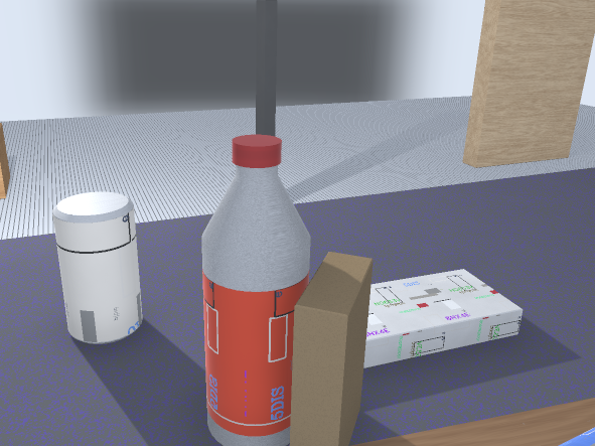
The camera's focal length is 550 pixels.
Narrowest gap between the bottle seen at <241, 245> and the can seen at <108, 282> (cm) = 11.6
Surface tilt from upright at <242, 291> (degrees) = 1
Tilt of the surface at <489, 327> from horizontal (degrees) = 90
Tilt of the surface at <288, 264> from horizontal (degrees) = 90
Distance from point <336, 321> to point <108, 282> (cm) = 23.5
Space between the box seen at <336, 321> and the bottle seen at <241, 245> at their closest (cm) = 0.5
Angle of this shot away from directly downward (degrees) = 68
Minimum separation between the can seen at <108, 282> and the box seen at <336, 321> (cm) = 18.1
